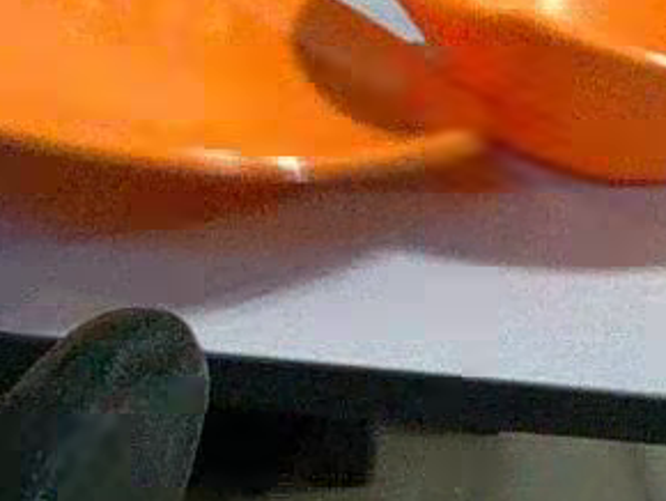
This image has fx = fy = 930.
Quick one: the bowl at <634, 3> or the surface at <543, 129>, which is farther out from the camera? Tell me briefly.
The farther one is the bowl at <634, 3>.

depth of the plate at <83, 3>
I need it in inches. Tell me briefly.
Roughly 12.2 in.

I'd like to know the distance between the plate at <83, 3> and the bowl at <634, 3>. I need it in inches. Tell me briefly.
About 8.1 in apart.

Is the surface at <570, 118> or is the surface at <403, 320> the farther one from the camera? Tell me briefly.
The surface at <570, 118> is the farther one.

